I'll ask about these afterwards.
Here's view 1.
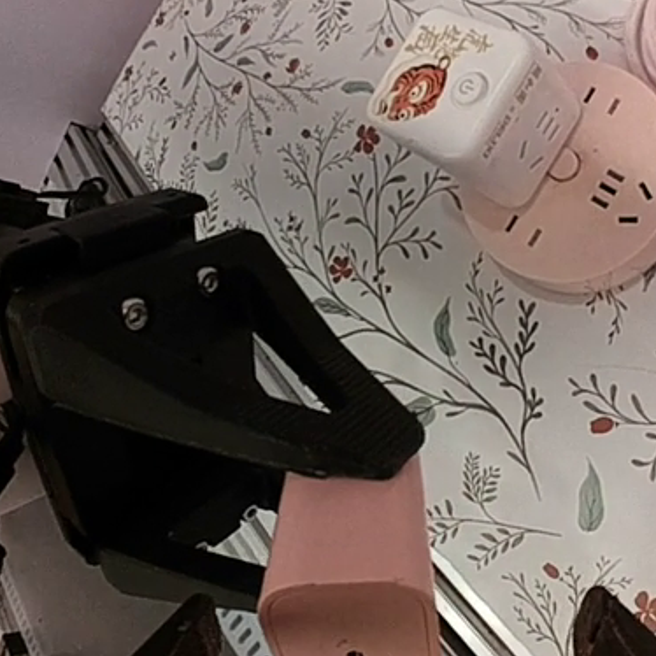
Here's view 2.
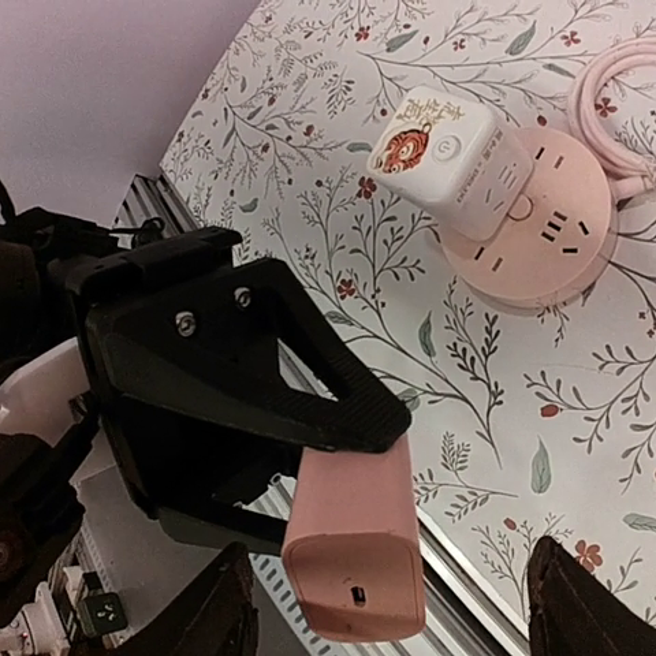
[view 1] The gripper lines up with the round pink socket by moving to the right.
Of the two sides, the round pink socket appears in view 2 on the right.
